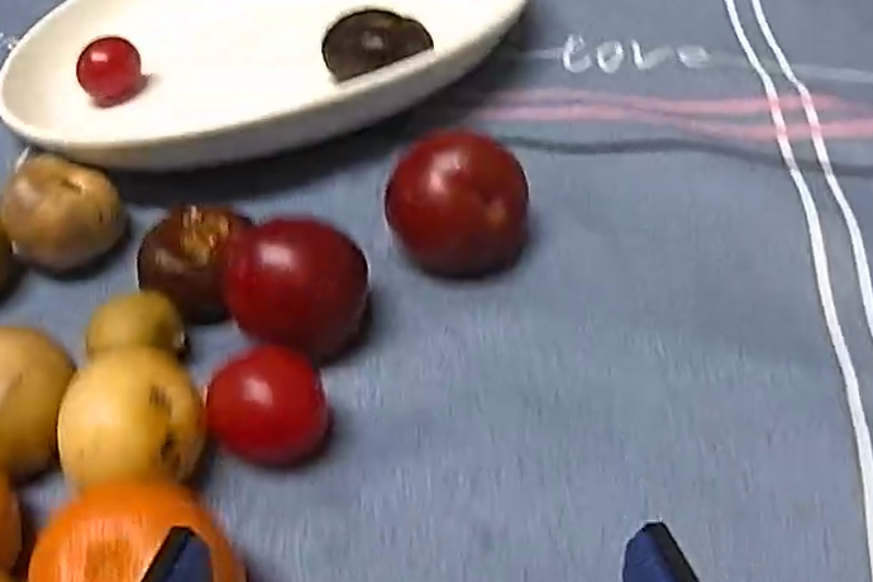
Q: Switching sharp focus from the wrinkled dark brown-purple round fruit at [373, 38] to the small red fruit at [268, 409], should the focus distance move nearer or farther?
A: nearer
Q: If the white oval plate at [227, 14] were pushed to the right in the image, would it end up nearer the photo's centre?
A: yes
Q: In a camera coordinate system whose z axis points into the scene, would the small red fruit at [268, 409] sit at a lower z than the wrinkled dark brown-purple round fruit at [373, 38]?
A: yes
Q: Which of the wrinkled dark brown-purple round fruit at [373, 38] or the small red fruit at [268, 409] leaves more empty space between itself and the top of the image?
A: the small red fruit
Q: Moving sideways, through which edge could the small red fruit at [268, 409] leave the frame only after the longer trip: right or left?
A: right
